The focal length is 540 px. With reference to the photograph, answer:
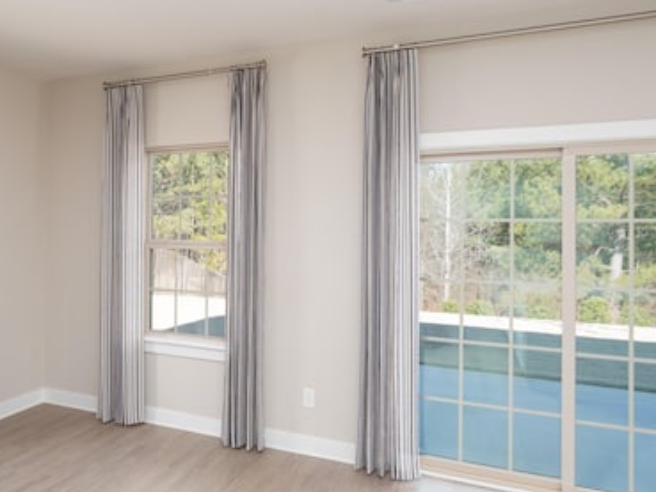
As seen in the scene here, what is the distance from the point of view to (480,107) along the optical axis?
3465 millimetres

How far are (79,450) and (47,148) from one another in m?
2.55

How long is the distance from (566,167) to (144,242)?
2.98 metres

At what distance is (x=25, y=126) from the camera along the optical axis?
4.22 m

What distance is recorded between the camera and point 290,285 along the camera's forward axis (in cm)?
382

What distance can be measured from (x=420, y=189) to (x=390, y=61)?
842 mm

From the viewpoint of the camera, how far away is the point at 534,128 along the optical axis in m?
3.38

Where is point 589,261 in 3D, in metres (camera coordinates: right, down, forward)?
(1.48, 0.09, 3.41)

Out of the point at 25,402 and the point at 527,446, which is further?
the point at 25,402

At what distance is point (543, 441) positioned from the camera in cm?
350

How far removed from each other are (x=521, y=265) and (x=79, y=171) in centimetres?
347

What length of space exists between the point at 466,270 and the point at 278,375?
146 cm

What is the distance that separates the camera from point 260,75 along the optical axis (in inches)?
148

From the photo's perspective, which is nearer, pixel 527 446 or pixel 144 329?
pixel 527 446

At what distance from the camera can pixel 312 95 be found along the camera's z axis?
12.3ft

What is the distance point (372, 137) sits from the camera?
11.6 ft

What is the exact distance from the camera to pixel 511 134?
3.41 meters

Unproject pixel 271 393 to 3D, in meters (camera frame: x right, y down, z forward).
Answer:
(-0.42, 1.05, 3.86)

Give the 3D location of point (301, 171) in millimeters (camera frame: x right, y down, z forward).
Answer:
(-202, -527, 3795)

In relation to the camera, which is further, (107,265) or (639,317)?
(107,265)

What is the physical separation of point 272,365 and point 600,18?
9.49 feet
